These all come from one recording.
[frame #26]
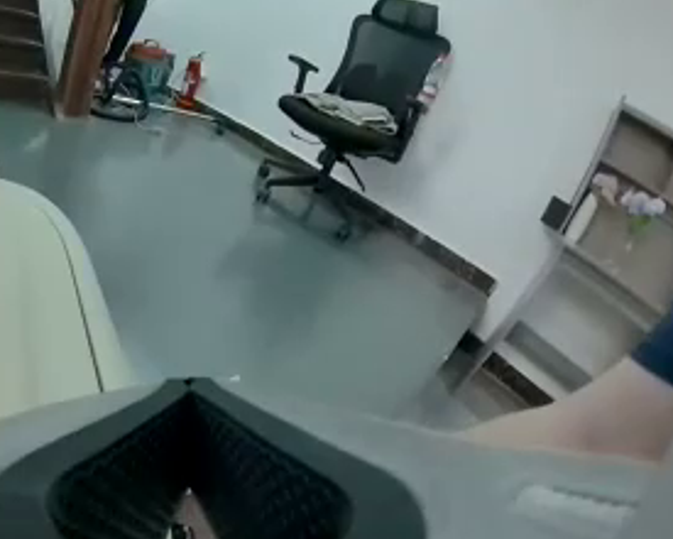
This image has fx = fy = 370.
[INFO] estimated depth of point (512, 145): 1.70 m
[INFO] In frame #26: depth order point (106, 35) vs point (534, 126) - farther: point (534, 126)
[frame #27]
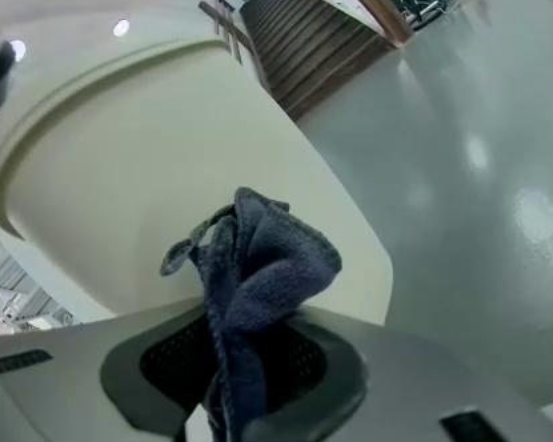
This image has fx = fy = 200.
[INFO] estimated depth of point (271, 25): 2.30 m
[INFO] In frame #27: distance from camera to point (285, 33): 2.02 m
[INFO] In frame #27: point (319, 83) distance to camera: 1.53 m
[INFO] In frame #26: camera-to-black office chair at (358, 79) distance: 1.81 m
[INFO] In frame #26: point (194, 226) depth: 1.14 m
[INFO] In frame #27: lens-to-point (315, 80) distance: 1.63 m
